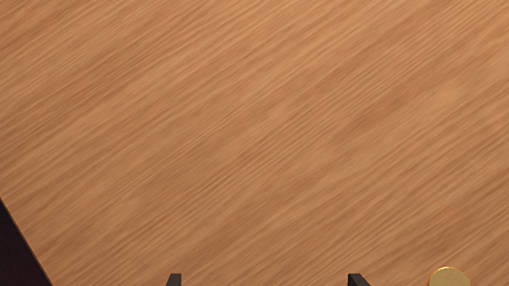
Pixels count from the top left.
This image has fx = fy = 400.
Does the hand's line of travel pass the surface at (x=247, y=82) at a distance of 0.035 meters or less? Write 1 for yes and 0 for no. 0
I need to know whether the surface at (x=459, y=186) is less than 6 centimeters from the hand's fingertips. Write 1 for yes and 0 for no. 0
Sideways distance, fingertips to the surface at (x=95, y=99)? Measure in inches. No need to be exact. Roughly 4 inches left for the surface at (x=95, y=99).
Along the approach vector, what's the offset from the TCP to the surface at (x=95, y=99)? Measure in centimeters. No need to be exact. It's 12 centimeters.
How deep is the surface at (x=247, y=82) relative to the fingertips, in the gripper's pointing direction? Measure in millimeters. I'd say 117 millimeters.
